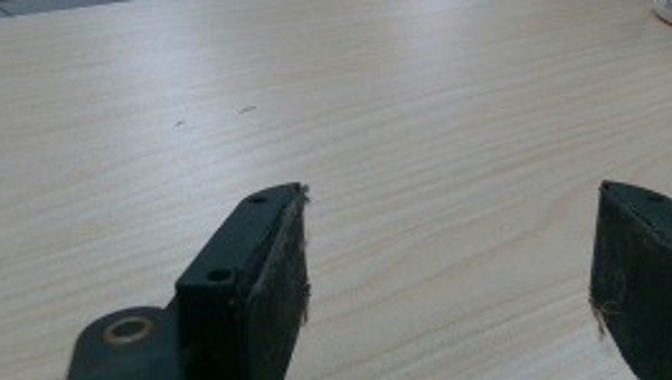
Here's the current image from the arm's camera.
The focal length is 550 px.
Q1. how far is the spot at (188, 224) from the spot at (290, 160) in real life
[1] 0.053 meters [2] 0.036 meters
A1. 1

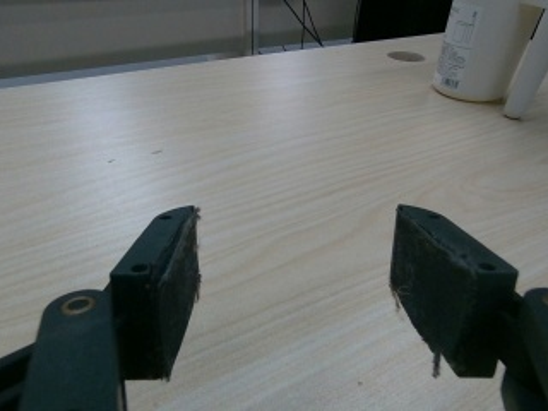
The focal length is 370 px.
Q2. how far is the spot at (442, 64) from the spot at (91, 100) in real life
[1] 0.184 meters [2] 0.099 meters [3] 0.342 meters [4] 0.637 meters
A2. 3

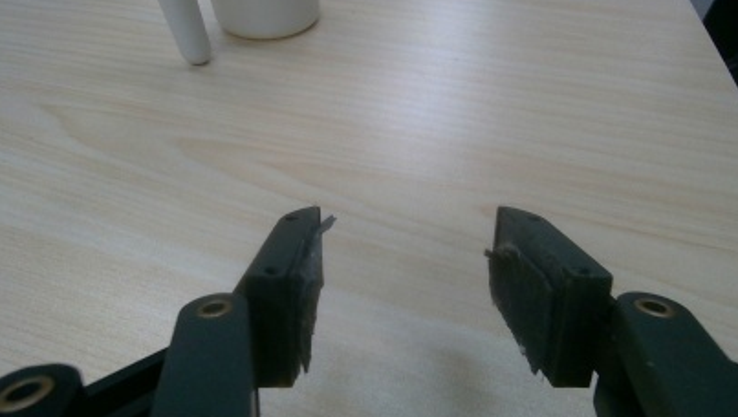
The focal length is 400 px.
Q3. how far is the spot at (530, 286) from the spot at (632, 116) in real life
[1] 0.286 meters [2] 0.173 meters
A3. 2

